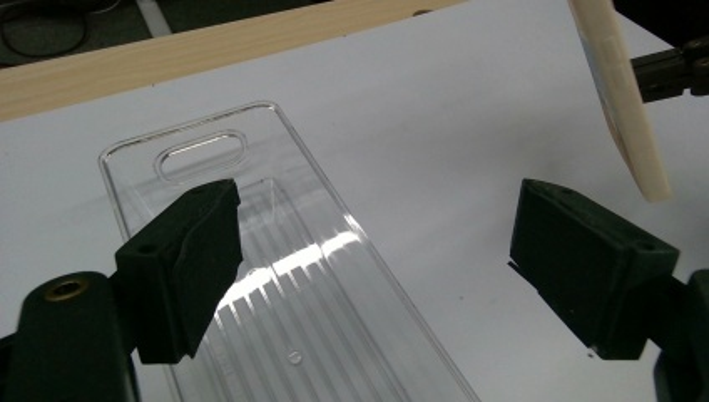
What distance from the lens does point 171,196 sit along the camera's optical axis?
25.6cm

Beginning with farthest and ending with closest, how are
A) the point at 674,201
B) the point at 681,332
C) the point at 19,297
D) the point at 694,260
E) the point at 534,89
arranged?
the point at 534,89 → the point at 674,201 → the point at 694,260 → the point at 19,297 → the point at 681,332

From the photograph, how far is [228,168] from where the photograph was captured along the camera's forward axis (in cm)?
27.9

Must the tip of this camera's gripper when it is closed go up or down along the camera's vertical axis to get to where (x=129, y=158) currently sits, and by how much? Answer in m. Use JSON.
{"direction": "up", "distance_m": 0.025}

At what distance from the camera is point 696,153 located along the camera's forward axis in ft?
1.180

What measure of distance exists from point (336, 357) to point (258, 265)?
0.253 feet

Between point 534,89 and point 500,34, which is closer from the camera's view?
point 534,89

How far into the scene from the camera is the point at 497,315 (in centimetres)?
24.2

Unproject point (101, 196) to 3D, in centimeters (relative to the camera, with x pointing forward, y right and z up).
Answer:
(25.4, -17.8, 0.3)

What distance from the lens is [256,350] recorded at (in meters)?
0.210

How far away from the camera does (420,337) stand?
228 mm

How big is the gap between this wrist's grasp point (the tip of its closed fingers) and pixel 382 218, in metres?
0.162

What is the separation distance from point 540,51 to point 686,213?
228 millimetres

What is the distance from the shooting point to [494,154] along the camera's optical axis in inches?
12.73

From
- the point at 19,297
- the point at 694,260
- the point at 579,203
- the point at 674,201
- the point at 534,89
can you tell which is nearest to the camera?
the point at 579,203

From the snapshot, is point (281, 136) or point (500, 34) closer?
point (281, 136)

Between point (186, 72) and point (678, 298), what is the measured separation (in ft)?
1.308

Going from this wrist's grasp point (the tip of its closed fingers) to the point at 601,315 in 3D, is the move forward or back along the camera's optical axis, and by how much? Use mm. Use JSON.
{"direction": "back", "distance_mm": 37}

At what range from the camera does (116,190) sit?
0.590 ft

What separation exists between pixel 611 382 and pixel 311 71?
1.119 ft

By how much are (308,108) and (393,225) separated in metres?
0.135

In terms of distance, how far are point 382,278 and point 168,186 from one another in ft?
0.543

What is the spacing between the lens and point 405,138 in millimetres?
321

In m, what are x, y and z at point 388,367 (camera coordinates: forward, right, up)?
(0.215, 0.021, -0.099)

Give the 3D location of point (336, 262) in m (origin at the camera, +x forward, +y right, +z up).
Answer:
(0.248, -0.012, -0.042)

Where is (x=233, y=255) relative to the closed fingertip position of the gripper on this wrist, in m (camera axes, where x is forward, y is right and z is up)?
(-0.015, -0.042, -0.013)

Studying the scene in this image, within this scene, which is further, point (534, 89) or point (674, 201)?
point (534, 89)
